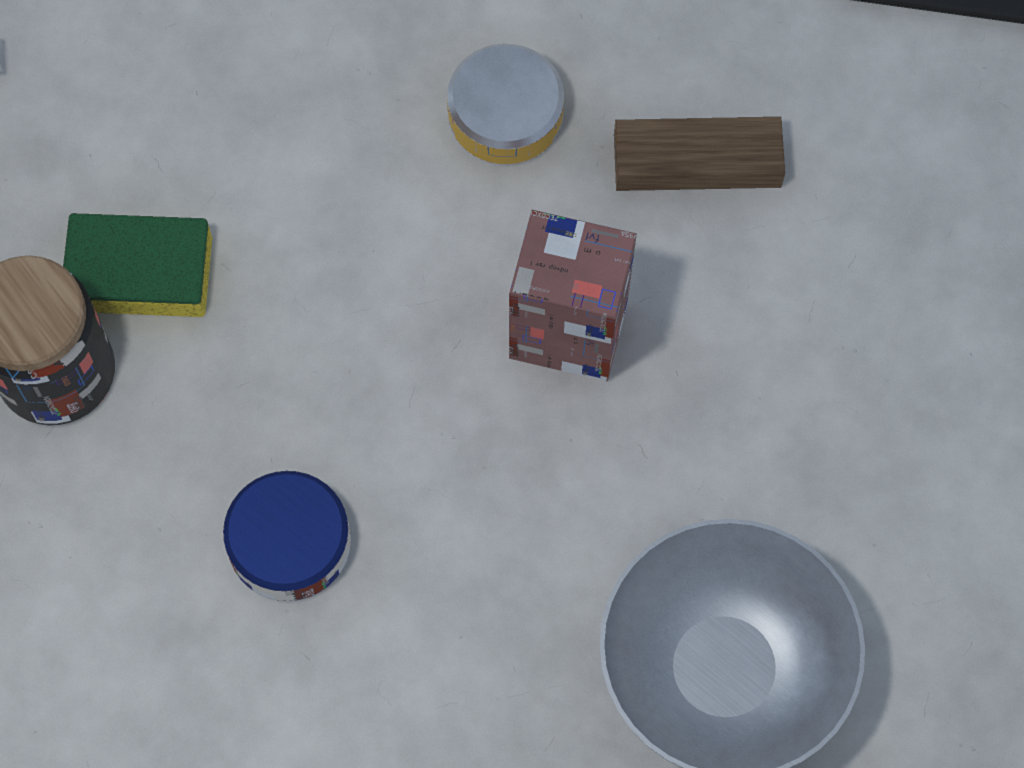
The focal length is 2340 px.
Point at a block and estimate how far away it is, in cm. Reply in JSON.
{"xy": [699, 153], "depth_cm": 168.8}
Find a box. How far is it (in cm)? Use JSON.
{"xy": [570, 294], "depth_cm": 154.4}
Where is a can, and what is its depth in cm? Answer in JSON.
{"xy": [287, 535], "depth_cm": 158.2}
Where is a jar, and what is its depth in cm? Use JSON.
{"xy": [50, 343], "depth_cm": 153.6}
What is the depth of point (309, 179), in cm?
171.0
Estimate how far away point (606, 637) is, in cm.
153.7
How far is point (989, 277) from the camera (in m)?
1.685
